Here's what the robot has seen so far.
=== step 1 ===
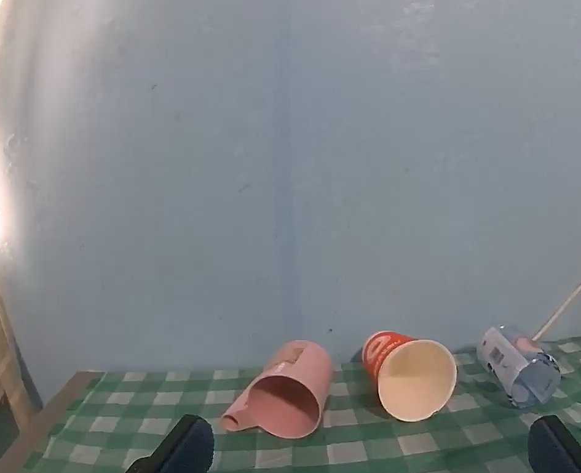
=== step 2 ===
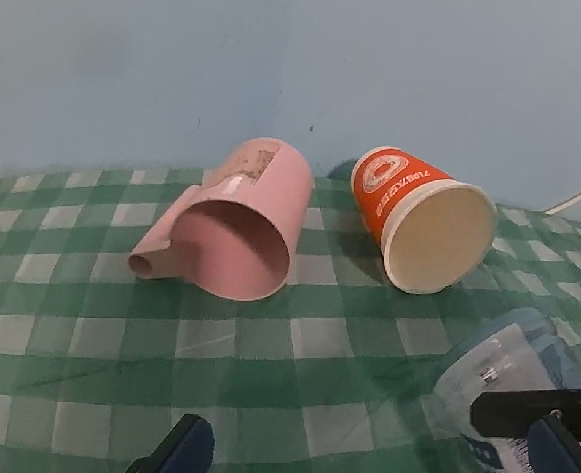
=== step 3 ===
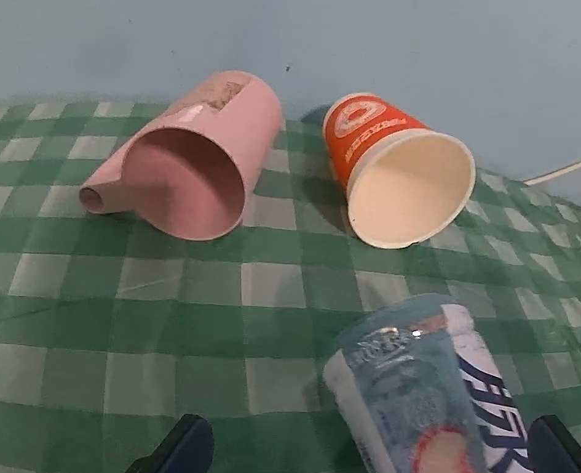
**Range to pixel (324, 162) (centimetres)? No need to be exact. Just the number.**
30

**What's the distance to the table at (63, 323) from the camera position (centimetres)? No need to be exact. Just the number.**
17

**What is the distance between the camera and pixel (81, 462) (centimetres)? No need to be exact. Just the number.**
12

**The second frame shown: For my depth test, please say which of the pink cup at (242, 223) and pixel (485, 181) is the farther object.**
pixel (485, 181)

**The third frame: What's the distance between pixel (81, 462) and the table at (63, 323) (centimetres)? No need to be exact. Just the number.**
7

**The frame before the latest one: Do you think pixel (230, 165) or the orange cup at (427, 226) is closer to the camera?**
pixel (230, 165)

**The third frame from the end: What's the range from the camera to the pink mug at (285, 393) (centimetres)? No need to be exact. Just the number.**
38

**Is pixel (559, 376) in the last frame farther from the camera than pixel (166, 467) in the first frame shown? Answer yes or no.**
yes

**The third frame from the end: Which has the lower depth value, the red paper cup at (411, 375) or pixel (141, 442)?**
pixel (141, 442)

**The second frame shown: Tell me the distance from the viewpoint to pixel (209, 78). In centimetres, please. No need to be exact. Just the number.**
30

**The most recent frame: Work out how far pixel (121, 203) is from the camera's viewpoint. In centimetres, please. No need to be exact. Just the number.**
21

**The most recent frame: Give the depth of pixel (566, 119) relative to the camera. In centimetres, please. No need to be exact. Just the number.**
33

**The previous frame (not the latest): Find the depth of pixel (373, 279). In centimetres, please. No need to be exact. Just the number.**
26

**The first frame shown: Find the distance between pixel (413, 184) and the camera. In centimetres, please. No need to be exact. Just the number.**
46

